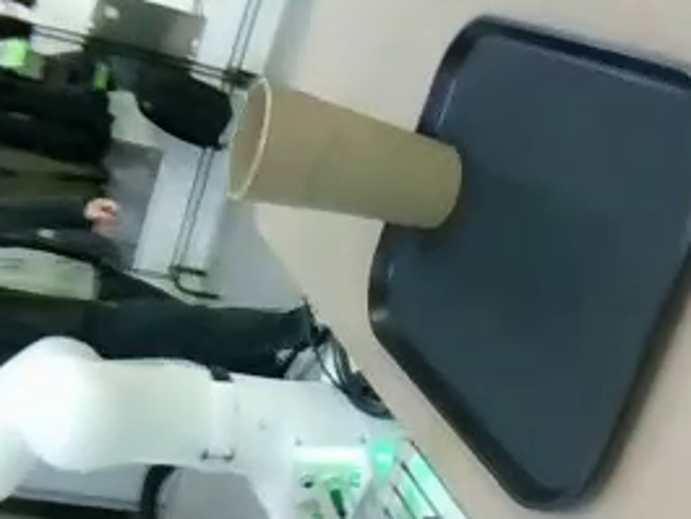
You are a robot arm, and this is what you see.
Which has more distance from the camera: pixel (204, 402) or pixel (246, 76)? pixel (246, 76)
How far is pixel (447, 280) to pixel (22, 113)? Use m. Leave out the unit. 3.50
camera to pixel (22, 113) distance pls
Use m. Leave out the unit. 3.81
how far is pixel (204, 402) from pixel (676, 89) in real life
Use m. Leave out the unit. 0.64
